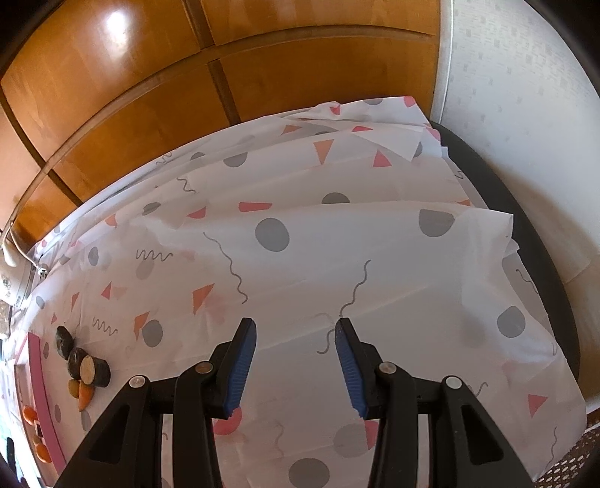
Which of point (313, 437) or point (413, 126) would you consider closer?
point (313, 437)

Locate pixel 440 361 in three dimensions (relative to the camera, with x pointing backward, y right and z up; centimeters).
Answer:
(-14.7, 11.7, -8.0)

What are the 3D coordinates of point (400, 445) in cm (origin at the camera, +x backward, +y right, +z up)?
(-4.1, 2.8, -4.8)

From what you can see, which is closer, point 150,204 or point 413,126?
point 413,126

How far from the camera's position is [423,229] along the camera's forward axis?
0.16 m

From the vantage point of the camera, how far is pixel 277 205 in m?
0.24

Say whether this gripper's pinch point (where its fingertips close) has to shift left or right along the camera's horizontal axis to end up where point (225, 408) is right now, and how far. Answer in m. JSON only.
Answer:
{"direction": "left", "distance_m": 0.024}

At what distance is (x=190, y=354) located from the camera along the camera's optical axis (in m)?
0.18

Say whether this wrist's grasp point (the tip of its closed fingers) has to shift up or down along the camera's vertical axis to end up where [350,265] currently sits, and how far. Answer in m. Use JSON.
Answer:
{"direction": "up", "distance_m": 0.034}

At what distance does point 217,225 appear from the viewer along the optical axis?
214 mm

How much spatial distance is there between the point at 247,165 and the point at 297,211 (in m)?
0.11

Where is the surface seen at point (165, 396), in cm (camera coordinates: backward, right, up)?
(-6.3, -4.6, -4.8)

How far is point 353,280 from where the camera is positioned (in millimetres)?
188

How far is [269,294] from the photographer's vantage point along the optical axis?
0.20m

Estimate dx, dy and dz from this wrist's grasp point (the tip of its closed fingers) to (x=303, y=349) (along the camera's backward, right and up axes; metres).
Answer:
(-0.043, 0.006, -0.032)

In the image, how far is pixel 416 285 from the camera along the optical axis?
175mm

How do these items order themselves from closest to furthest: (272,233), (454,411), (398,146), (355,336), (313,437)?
(454,411) → (355,336) → (313,437) → (272,233) → (398,146)

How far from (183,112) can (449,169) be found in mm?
397

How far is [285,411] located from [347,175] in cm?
24.5

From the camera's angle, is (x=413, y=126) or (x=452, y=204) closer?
(x=452, y=204)

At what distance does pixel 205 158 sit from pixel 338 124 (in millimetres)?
200

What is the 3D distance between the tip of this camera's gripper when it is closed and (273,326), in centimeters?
6.1

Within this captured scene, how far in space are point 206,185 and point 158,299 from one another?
145mm

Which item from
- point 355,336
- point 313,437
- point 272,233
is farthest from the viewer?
point 272,233

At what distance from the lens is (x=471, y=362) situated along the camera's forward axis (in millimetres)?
138

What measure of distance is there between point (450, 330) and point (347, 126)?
0.26m

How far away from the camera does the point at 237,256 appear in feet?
0.72
